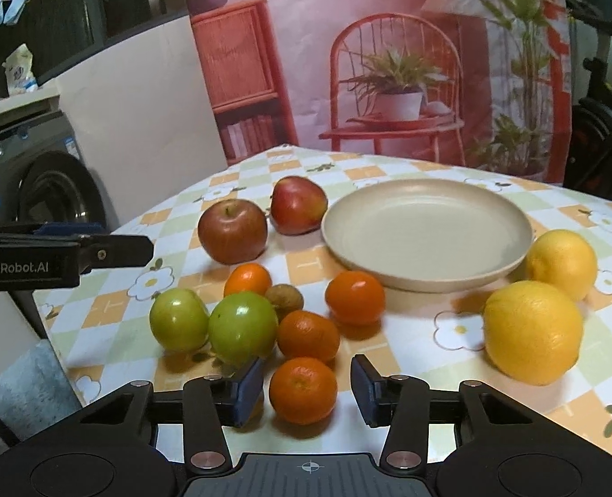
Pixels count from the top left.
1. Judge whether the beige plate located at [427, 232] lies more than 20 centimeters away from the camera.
Yes.
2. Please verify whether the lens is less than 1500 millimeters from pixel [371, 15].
Yes.
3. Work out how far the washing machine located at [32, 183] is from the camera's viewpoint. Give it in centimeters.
Approx. 79.4 centimeters.
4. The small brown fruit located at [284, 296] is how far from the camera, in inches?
Approx. 9.2 inches.
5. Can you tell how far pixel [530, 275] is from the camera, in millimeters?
Approx. 202 millimeters.
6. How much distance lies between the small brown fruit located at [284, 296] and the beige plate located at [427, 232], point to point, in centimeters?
Approx. 16.3 centimeters.
